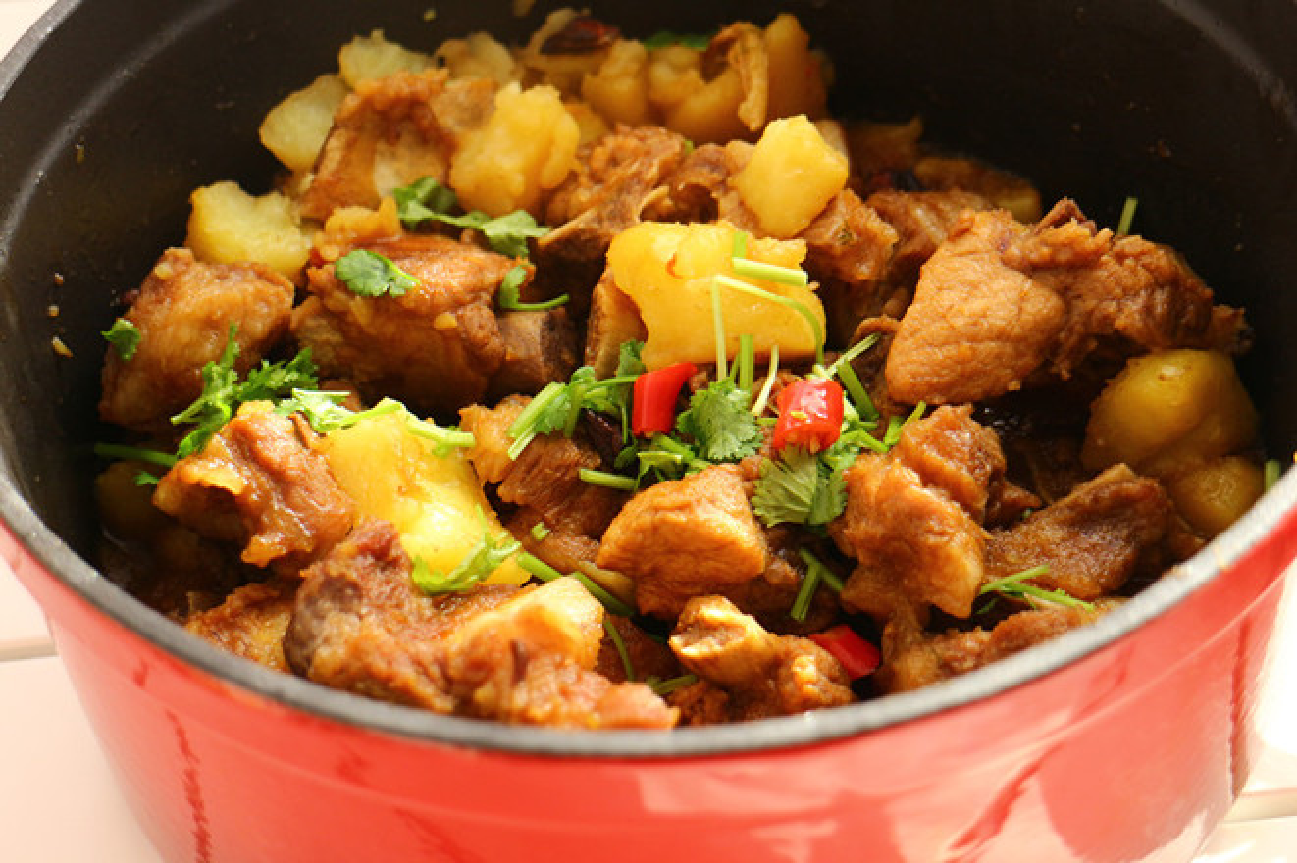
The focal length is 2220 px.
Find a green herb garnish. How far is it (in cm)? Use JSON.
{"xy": [477, 220], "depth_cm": 45.0}
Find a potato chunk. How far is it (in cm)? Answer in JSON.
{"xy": [689, 289], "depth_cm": 41.1}
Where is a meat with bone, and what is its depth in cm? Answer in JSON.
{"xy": [458, 644], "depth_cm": 34.9}
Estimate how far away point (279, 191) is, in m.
0.467
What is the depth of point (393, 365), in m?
0.430
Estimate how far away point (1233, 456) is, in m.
0.418
